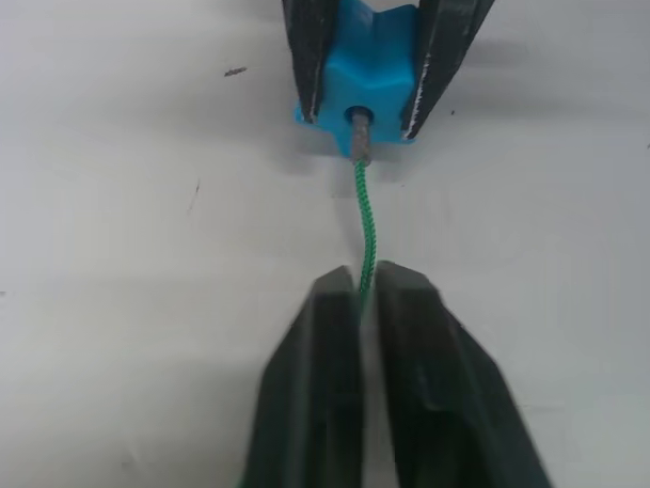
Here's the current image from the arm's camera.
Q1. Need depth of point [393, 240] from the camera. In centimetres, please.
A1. 10.4 centimetres

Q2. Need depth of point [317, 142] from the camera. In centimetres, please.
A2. 11.9 centimetres

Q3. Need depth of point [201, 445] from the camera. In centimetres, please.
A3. 8.3 centimetres

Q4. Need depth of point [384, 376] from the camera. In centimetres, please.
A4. 7.7 centimetres

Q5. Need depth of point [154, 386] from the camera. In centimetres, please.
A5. 8.8 centimetres

